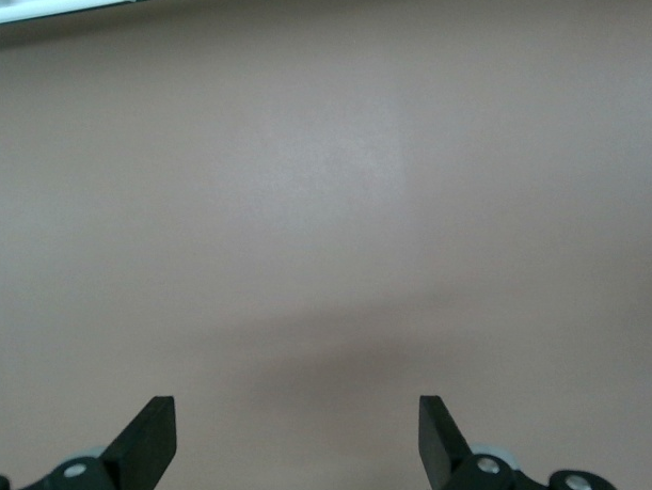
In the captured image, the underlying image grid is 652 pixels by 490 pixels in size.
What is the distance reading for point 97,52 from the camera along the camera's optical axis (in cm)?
57.8

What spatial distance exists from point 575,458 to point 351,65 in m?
0.660

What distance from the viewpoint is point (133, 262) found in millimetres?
598

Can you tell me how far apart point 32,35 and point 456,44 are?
0.595m

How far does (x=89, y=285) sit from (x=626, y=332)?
0.788 metres

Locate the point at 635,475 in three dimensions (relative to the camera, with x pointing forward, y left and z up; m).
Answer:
(0.610, -0.458, -0.341)

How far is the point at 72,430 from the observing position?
616mm

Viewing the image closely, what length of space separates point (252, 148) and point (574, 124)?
456 mm

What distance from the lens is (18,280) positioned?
60.1cm

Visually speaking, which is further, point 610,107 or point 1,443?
point 1,443

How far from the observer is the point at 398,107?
0.580m

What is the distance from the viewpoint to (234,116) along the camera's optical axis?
0.583 meters

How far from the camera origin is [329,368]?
1.991ft

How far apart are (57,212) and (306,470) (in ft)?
1.733

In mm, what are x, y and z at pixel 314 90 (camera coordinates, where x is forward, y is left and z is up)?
(579, 16, 217)

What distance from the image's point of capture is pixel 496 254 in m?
0.592

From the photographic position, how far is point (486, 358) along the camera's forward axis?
0.602 metres

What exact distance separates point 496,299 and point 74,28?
713 millimetres

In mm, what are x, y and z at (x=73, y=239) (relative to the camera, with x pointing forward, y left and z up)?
(597, 368, 8)
